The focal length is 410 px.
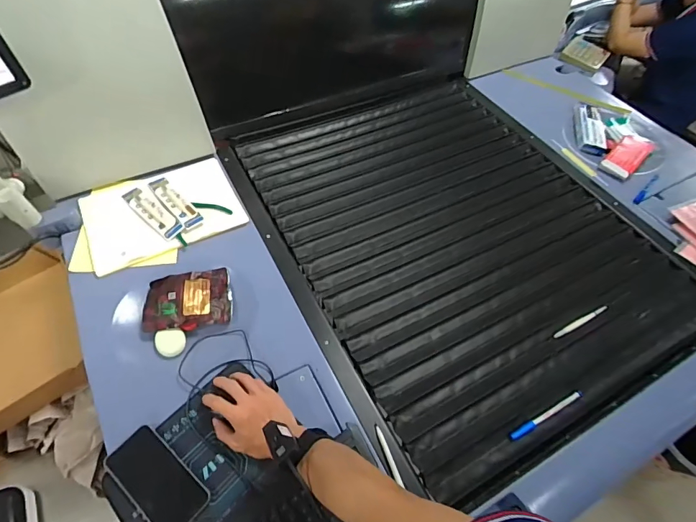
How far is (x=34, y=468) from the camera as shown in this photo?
2.823 ft

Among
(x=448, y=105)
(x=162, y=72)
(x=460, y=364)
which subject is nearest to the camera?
(x=460, y=364)

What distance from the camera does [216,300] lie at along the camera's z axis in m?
0.785

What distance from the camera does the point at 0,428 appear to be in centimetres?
81.2

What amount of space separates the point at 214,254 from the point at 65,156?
0.392 metres

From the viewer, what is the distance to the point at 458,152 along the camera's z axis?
1.059 meters

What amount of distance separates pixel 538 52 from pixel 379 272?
1013mm

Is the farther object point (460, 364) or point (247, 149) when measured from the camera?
point (247, 149)

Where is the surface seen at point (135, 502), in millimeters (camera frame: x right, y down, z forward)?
(-300, 340, 573)

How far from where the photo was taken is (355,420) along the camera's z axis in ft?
2.152

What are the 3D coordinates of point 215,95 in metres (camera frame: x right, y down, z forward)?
(-0.430, -0.538, 1.320)

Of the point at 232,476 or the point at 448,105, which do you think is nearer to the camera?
the point at 232,476

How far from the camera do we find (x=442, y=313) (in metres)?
0.777

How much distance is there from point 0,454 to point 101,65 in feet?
2.739

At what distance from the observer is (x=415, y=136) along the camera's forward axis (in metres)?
1.119

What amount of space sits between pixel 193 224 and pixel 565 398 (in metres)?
0.794

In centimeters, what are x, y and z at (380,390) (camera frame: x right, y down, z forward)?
(5.6, 22.1, 69.2)

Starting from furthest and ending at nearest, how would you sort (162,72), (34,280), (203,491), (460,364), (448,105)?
(448,105) → (34,280) → (162,72) → (460,364) → (203,491)

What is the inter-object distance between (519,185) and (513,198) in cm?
4.4

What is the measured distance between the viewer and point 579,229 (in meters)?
0.898

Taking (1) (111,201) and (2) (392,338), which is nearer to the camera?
(2) (392,338)

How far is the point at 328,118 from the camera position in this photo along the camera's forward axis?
3.808 feet

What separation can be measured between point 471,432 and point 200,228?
2.176 ft
